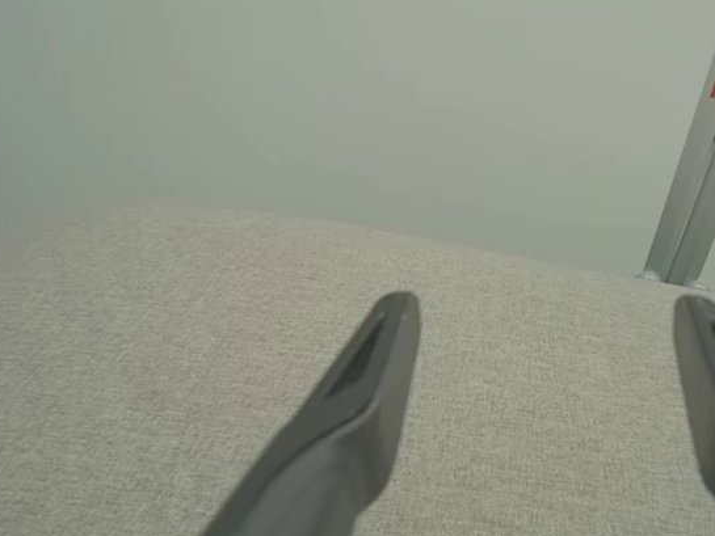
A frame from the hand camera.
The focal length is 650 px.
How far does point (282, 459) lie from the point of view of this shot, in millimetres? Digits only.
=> 77
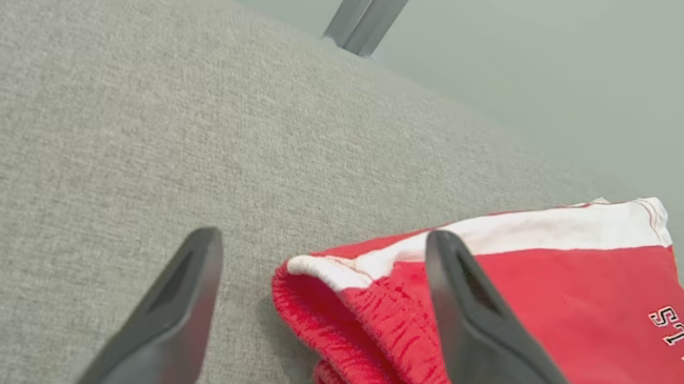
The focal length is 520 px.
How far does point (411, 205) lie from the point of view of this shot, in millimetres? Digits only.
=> 270
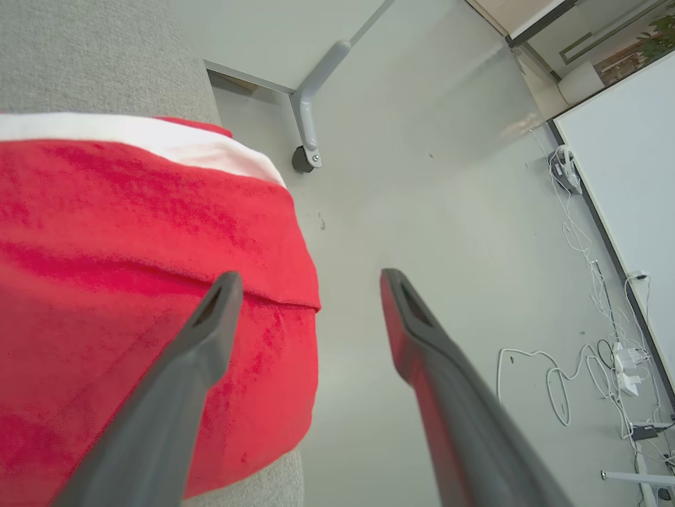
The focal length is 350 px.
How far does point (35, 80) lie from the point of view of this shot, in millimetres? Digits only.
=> 170
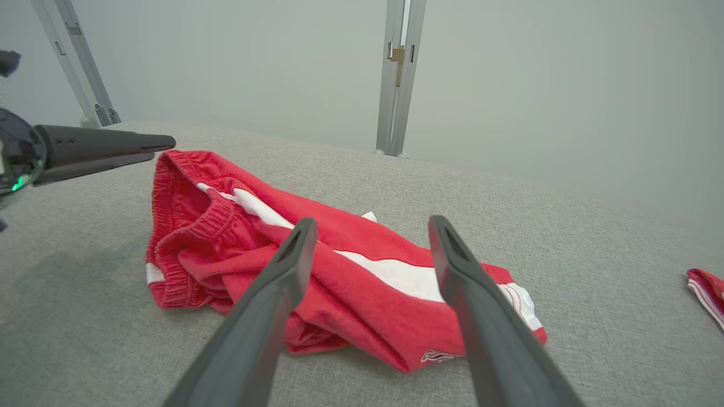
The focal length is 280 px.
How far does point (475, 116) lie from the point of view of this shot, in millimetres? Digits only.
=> 666
